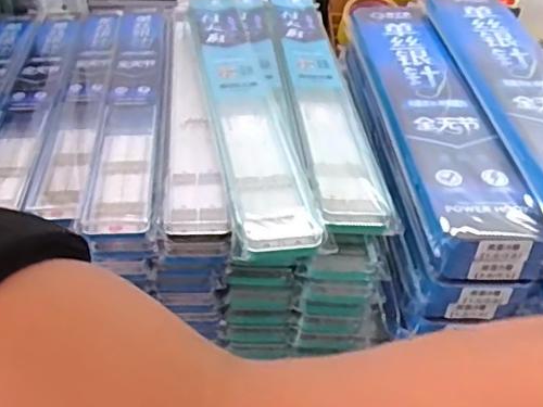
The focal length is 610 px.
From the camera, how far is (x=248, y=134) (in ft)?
1.843

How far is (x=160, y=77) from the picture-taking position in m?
0.668

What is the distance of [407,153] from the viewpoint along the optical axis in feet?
1.884

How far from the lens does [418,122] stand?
1.998 ft

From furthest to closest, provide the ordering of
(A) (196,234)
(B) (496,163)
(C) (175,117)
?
(C) (175,117) > (B) (496,163) > (A) (196,234)

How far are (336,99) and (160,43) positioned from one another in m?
0.238

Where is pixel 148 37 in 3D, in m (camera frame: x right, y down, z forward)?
(-0.154, -0.207, 0.751)

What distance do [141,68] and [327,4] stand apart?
447 millimetres

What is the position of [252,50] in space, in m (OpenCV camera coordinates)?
(-0.022, -0.170, 0.683)

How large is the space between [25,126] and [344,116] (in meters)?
0.332

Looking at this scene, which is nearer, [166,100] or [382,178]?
[382,178]

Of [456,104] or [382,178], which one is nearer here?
[382,178]

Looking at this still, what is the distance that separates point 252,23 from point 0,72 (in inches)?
12.48

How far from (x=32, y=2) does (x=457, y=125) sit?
632mm

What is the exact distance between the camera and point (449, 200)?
0.515 meters

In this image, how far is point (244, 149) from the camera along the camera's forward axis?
0.543 metres

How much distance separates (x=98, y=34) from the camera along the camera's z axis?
792 millimetres

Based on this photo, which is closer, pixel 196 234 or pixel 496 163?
pixel 196 234

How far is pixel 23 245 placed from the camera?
0.128m

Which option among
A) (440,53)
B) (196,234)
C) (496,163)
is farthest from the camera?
(440,53)

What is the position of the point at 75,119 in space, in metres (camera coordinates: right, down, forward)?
(-0.203, -0.087, 0.615)

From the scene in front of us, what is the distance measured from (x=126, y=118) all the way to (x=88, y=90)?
0.089 m

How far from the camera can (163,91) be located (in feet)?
2.125
